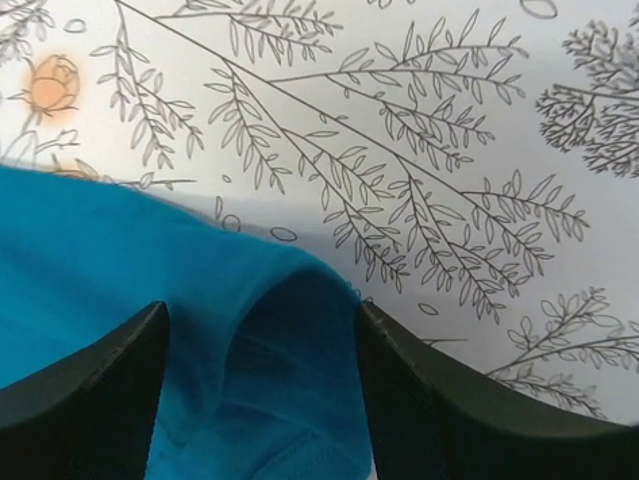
In the left-right direction, the teal cloth at <14, 262> is displaced from the claw by 0.086 metres left.
